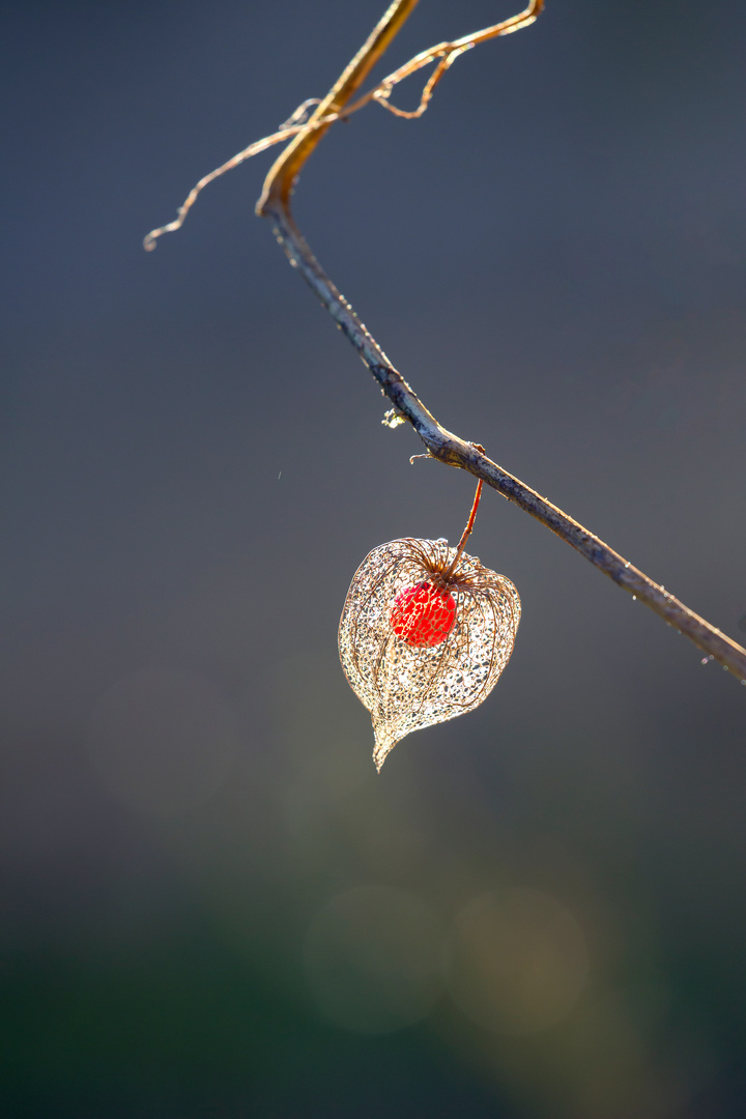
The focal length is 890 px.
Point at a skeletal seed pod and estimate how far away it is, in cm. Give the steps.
Location: (424, 634)
Endpoints: (377, 767), (462, 541)
Size in the image = √((462 − 377)² + (767 − 541)²) = 241 px
Real size ≈ 5.1 cm
Distance = focal length × real size / size in the image = 890 × 5.1 / 241 = 18.8 cm
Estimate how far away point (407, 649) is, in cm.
18.6
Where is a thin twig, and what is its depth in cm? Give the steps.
Location: (466, 528)
Endpoints: (450, 577), (483, 448)
Size in the image = √((483 − 450)² + (577 − 448)²) = 133 px
Real size ≈ 2.5 cm
Distance = focal length × real size / size in the image = 890 × 2.5 / 133 = 16.7 cm
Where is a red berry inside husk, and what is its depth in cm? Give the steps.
Location: (423, 614)
Endpoints: (392, 626), (455, 603)
Size in the image = √((455 − 392)² + (626 − 603)²) = 67 px
Real size ≈ 1.4 cm
Distance = focal length × real size / size in the image = 890 × 1.4 / 67 = 18.6 cm
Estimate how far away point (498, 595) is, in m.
0.184
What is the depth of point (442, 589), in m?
0.187
